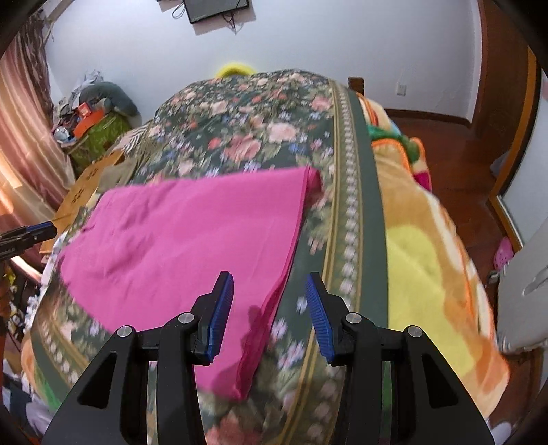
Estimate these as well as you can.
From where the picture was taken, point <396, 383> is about 1.9 inches away.
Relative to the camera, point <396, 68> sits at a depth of 40.8 inches.
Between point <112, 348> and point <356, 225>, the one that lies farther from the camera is point <356, 225>.
